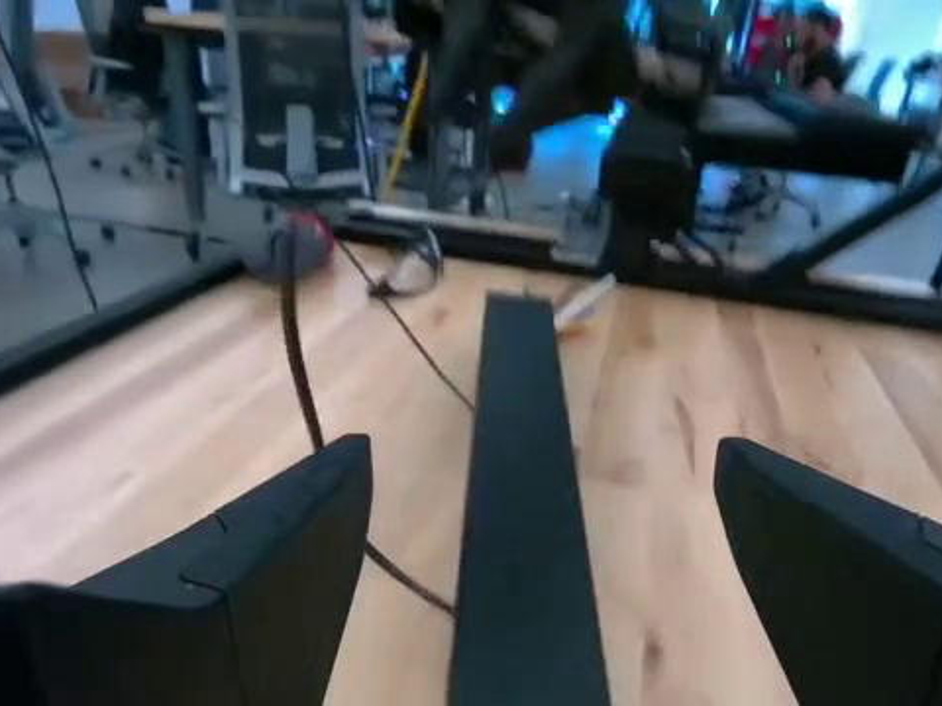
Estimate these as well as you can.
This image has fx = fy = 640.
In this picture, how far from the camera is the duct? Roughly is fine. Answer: 11 inches
